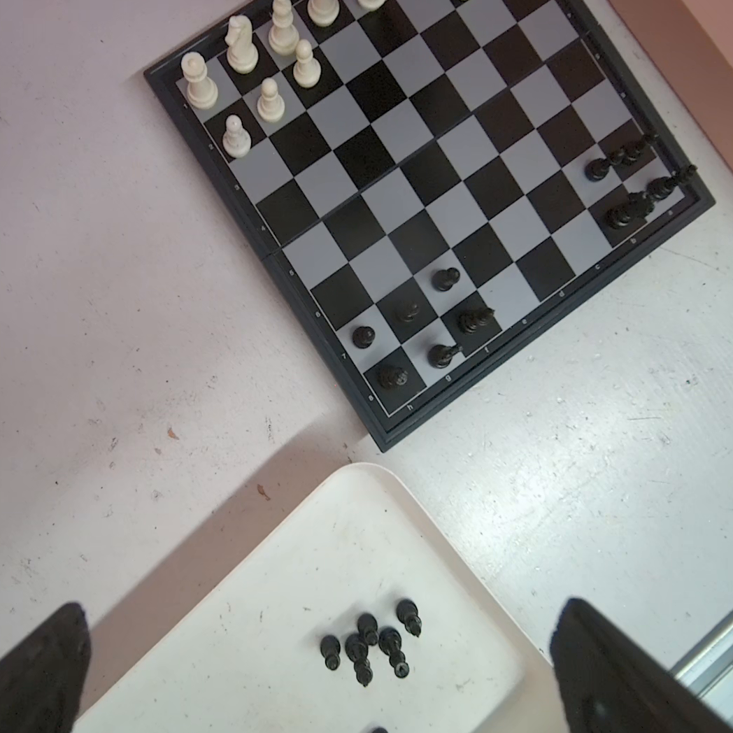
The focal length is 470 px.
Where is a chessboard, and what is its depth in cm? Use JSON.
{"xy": [414, 171], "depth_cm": 27.8}
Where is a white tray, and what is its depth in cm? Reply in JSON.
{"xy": [232, 713], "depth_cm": 27.4}
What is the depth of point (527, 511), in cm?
29.1
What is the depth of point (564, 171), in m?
0.282
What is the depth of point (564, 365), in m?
0.297
